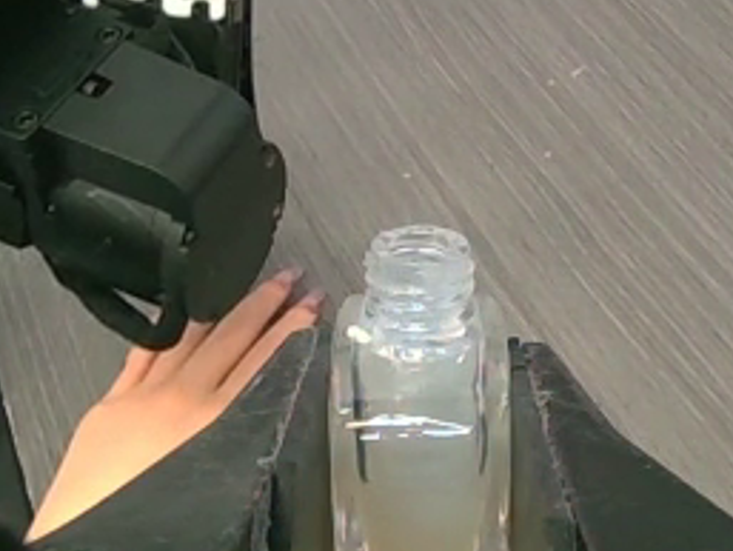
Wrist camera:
point <92, 224> or point <497, 546> nearer to camera point <497, 546>
Can you tell how far point <35, 472> is from the camera? 48.7 centimeters
Please determine how far apart point <620, 372> and point <35, 472> are. 25.3 centimeters
What's nearer the camera in this picture, point <389, 498> or point <380, 9>? point <389, 498>
Point <620, 372> — depth? 48.2 centimeters
Along the viewing direction, how far away is point <637, 192>? 54.6 centimeters
Please estimate how far point <389, 498> lies from point <637, 192>. 43.6 centimeters
Checking: how far is point <497, 546> from point <380, 9>? 55.0 centimeters
